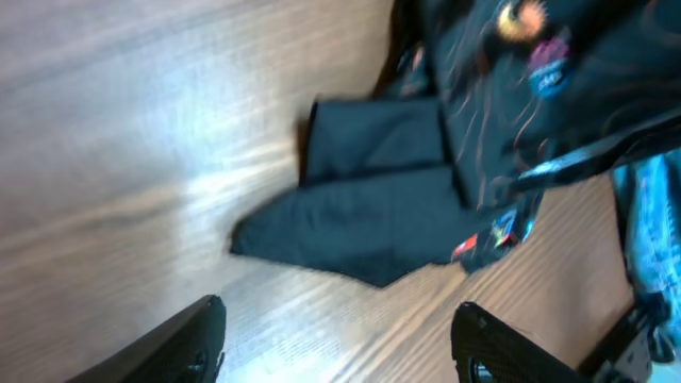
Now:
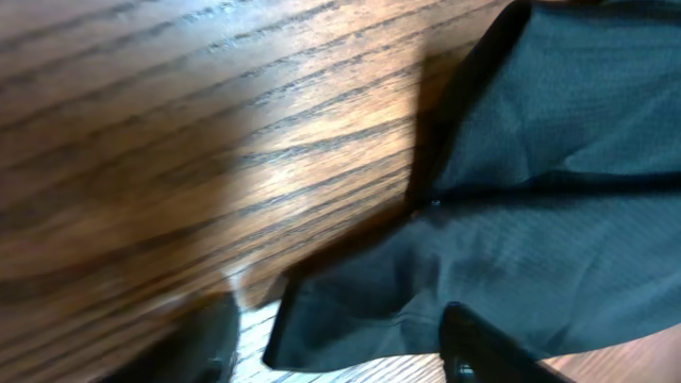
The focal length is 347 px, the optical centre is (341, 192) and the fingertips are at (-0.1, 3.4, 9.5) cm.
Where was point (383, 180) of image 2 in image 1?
[284, 174]
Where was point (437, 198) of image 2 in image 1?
[309, 179]
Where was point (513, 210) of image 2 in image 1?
[343, 183]
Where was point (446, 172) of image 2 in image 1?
[309, 170]
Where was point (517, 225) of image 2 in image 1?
[348, 188]
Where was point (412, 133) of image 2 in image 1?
[295, 152]
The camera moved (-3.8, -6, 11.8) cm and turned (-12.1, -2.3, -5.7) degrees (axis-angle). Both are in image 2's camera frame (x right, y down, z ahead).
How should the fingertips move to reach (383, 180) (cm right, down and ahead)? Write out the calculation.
Same point in image 1: (284, 174)
Lens distortion: small
With the camera's turn undone = (284, 174) rotated by (12.1, 2.3, 5.7) degrees = (302, 94)
Parallax in y = 94 - 180 = -86 px
Pixels from centre = 94 - 192 = -98 px
Depth = (focal length · move down - pixels from centre · move ahead) / parallax = (347 · (-6) - (-98) · 11.8) / (-86) = (-2082 - (-1156.4)) / (-86) = -925.6 / (-86) = 10.8 cm
Right of the camera = (x - centre x) · depth / focal length = (383 - 341) · 10.8 / 347 = 1.3 cm
Down from the camera = (y - centre y) · depth / focal length = (180 - 192) · 10.8 / 347 = -0.4 cm
From the fingertips = (right, down, depth) - fingertips = (1.3, -0.4, 10.8) - (-0.1, 3.4, 9.5) = (1.4, -3.8, 1.3) cm
Between the fingers? no
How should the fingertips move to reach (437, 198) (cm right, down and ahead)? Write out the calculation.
Same point in image 1: (309, 179)
Lens distortion: small
With the camera's turn undone = (309, 179) rotated by (12.1, 2.3, 5.7) degrees = (327, 102)
Parallax in x = 327 - 437 = -110 px
Pixels from centre = 327 - 341 = -14 px
Depth = (focal length · move right - pixels from centre · move ahead) / parallax = (347 · (-3.8) - (-14) · 11.8) / (-110) = (-1318.6 - (-165.2)) / (-110) = -1153.4 / (-110) = 10.5 cm
Right of the camera = (x - centre x) · depth / focal length = (437 - 341) · 10.5 / 347 = 2.9 cm
Down from the camera = (y - centre y) · depth / focal length = (198 - 192) · 10.5 / 347 = 0.2 cm
From the fingertips = (right, down, depth) - fingertips = (2.9, 0.2, 10.5) - (-0.1, 3.4, 9.5) = (3.0, -3.2, 1.0) cm
Between the fingers? no
